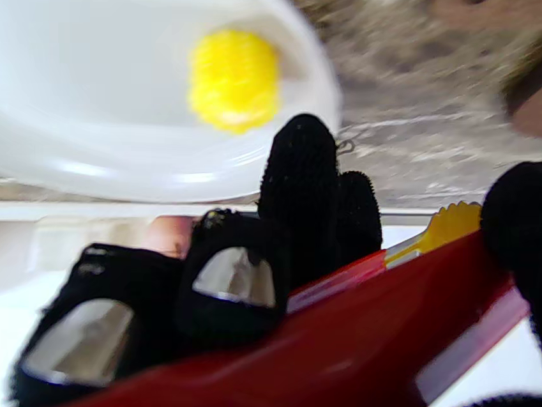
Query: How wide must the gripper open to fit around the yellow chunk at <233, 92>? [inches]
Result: Just about 1.6 inches.
